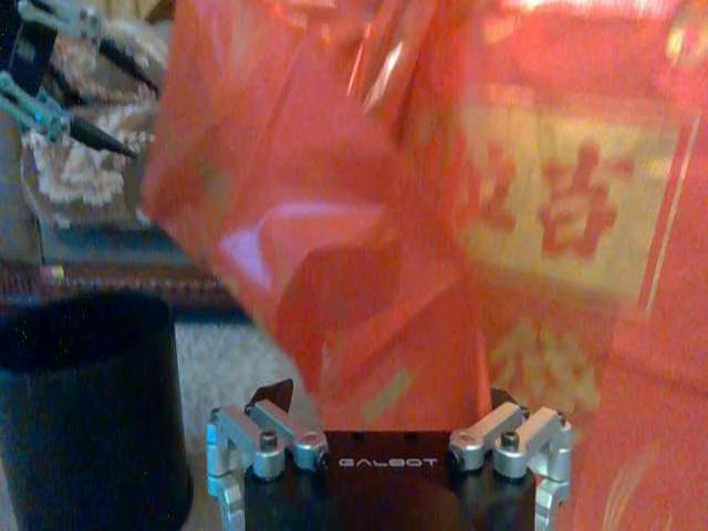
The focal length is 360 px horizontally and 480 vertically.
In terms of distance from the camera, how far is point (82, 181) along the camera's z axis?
834 millimetres

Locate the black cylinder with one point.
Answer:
[94, 409]

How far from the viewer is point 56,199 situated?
832 millimetres
